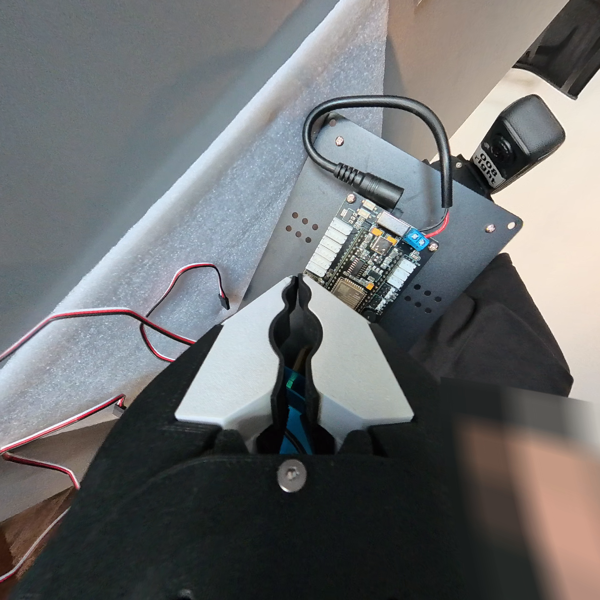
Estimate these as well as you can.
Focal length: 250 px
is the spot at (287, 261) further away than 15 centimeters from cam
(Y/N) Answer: Y
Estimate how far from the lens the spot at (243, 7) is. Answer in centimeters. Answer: about 8.8 centimeters
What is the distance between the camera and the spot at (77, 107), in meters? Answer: about 0.076 meters
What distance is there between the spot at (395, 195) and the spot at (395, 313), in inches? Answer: about 3.2 inches
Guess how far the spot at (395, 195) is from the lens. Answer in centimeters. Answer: about 13.4 centimeters
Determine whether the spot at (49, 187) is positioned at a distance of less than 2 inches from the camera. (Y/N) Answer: N
